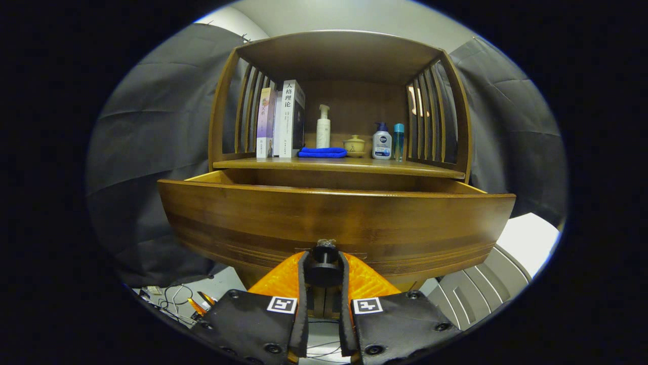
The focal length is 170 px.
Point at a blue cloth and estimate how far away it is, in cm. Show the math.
Position in the image: (334, 152)
Edge pixels: (298, 152), (346, 153)
Apparent size = √((346 - 298)² + (153 - 152)²) = 48 px
Real size ≈ 13.3 cm
Depth = focal length · real size / apparent size = 170 · 13.3 / 48 = 47.1 cm
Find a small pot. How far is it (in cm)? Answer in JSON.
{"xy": [354, 145], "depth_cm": 50.4}
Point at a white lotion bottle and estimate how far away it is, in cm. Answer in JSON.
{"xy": [322, 135], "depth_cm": 48.9}
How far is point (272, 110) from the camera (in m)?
0.402
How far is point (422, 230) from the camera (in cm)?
15.7
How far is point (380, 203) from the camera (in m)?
0.151
